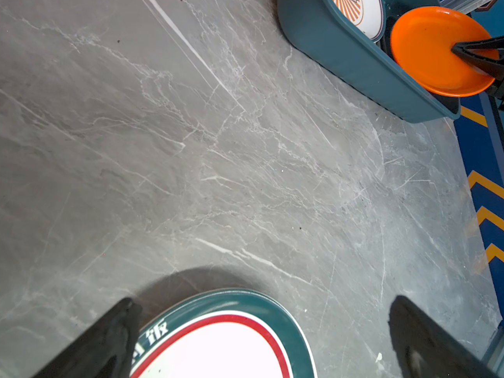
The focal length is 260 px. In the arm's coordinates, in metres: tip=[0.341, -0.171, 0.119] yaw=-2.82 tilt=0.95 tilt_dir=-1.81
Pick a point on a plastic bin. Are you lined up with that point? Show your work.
Plastic bin: pixel (319, 30)
Spot straight below the gripper: (166, 285)
Gap right in the picture ~ 0.113 m
Gap up in the picture ~ 0.218 m
Picture right, in the arm's axes = (cos(yaw), sin(yaw)) = (cos(-2.82), sin(-2.82)) = (-0.949, -0.316)
Picture up, in the arm's axes = (-sin(yaw), cos(yaw)) = (0.316, -0.949)
Move = gap right * picture right + gap up * picture up = 0.113 * (-0.949, -0.316) + 0.218 * (0.316, -0.949) = (-0.038, -0.243) m
New position = tip + move = (0.341, -0.171) + (-0.038, -0.243) = (0.303, -0.414) m
Length of the move = sqrt((-0.038)**2 + (-0.243)**2) = 0.246 m
Lined up (within 0.02 m)? 0.246 >= 0.02, so no
